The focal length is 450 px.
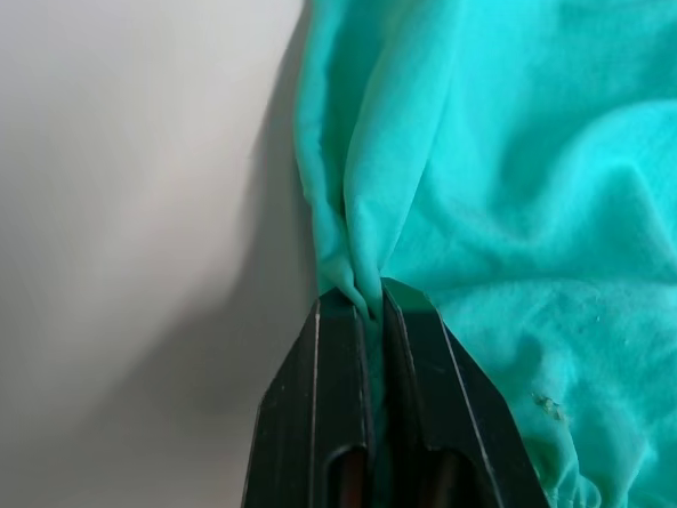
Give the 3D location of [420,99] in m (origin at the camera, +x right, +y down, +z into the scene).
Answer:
(0.017, -0.032, 0.091)

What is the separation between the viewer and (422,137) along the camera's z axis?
92 millimetres

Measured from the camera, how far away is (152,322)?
0.091 m

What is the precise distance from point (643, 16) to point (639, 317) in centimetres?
8.8

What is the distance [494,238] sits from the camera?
0.105 metres

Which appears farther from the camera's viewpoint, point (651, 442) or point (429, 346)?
point (651, 442)

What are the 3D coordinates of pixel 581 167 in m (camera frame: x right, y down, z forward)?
(0.063, -0.022, 0.114)

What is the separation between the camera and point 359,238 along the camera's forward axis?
0.280 ft

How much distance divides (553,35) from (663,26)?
0.036 m

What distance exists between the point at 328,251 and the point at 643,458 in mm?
92

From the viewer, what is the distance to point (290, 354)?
70mm

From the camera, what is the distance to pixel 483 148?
0.367 ft

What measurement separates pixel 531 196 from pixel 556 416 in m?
0.052

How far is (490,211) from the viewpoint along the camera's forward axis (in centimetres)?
10.8

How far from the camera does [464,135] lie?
108mm

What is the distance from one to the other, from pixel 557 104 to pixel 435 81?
0.159 feet

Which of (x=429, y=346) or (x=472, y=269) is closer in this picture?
(x=429, y=346)

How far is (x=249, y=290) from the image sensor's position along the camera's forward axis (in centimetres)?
9.9

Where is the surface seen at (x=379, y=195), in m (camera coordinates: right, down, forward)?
(0.008, -0.012, 0.088)

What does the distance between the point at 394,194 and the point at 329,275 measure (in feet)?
0.069
